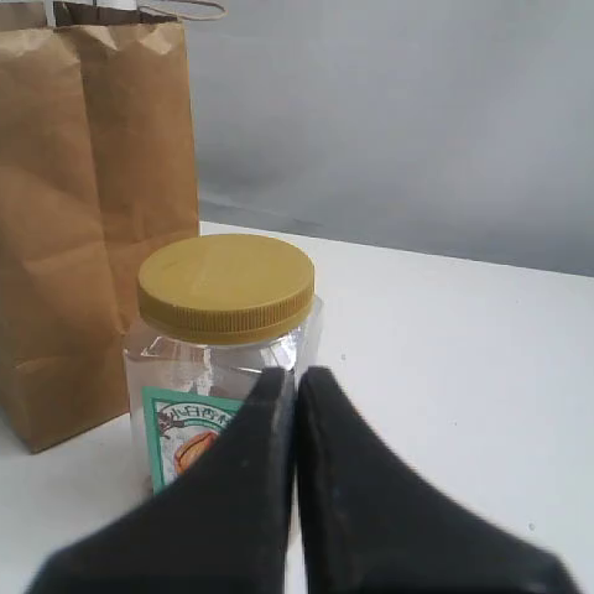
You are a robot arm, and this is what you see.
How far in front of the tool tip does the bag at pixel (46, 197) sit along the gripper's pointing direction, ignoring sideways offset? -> Roughly 259 millimetres ahead of the tips.
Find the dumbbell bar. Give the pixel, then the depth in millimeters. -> I can't see the dumbbell bar here.
